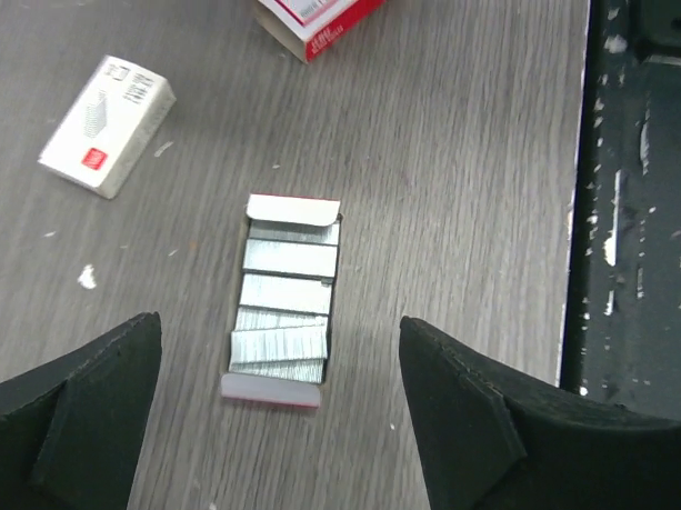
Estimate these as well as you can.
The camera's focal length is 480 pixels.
What is the depth gap between the gripper fingertips and the small white box located at (x=92, y=150), along the approach direction only? Use a full sentence.
Counting only the direction the gripper points, the small white box located at (x=92, y=150) is ahead of the jaw tips by 3.2 inches.
Can you confirm the jaws are lined up with the red-and-white box located at (x=306, y=22) to within 2 inches? Write 1 for yes and 0 for no.
1
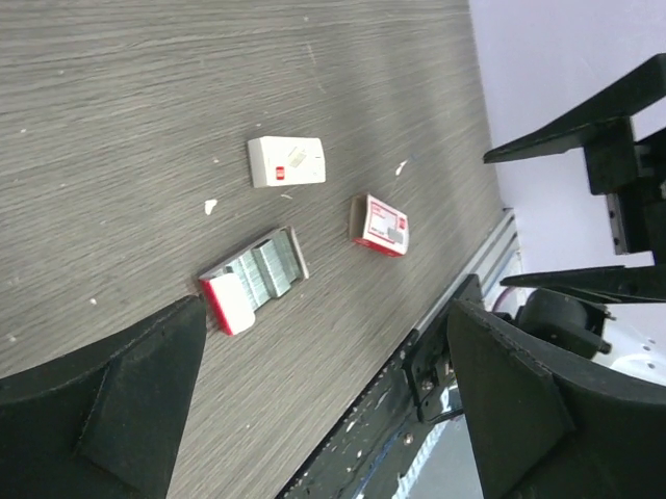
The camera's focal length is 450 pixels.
What is the depth gap between the gripper fingertips and the red-and-white box located at (x=377, y=224), along the approach direction only? Use a full sentence.
Counting only the direction the gripper points, the red-and-white box located at (x=377, y=224) is ahead of the jaw tips by 6.8 inches.
